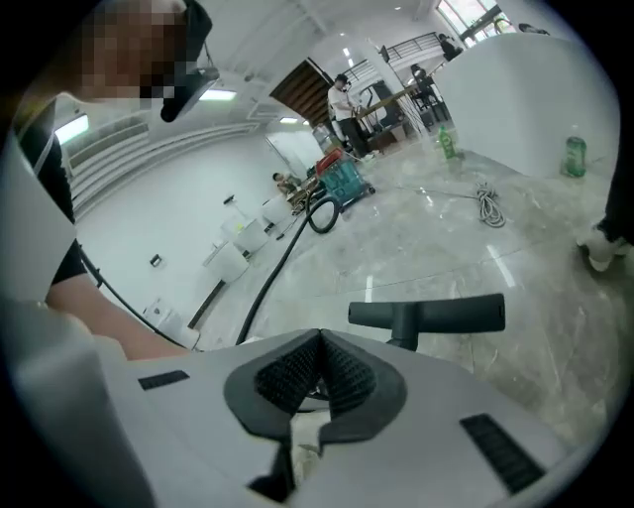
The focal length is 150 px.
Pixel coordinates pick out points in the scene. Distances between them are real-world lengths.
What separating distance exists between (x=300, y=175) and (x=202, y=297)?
4825 mm

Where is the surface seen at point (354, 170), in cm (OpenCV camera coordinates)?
(26.6, -67.5, 106.7)

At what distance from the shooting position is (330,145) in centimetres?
355.7

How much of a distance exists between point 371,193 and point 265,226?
2.884 meters

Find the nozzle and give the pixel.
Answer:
[426,317]

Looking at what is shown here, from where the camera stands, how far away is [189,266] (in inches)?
77.70

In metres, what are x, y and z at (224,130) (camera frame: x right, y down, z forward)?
(-2.208, -2.891, 2.482)

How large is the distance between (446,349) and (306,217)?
1.187m

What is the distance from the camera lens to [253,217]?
3.163m

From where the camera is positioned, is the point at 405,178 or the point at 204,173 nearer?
the point at 405,178

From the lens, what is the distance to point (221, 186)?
104.98 inches

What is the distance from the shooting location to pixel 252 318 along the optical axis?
0.839 meters

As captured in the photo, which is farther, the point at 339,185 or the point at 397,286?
the point at 339,185

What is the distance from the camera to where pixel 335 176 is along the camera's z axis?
41.37 inches

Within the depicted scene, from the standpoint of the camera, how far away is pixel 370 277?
524mm

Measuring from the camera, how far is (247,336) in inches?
29.09

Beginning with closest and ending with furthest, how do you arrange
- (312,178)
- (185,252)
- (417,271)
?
(417,271)
(185,252)
(312,178)

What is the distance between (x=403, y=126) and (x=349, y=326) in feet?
12.085
